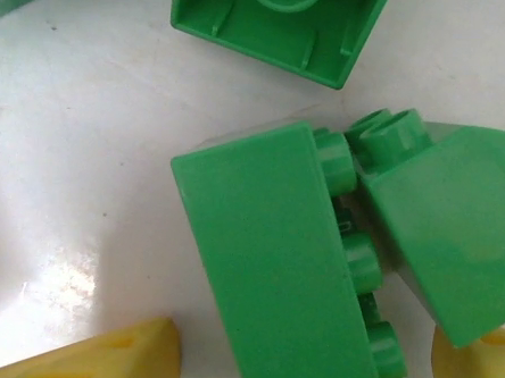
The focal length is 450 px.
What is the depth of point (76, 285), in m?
0.091
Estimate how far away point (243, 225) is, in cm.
6.1
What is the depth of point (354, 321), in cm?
6.3
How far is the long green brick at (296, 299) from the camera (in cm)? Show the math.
True span ≈ 2.3 cm
Endpoints: (222, 319), (381, 278)
Span in pixels = √((381 − 222)² + (319 − 278)²) = 164 px
Distance from the camera = focal length × true span / span in pixels = 450 × 2.3 / 164 = 6.3 cm
